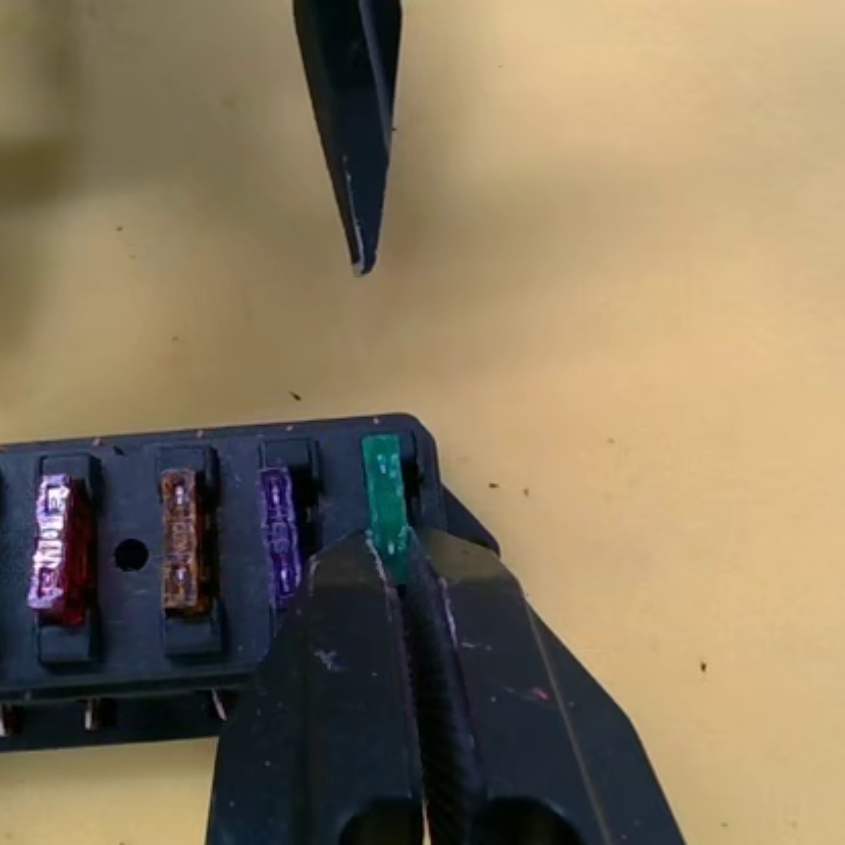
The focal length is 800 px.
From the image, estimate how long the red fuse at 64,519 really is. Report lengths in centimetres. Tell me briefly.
2 cm.
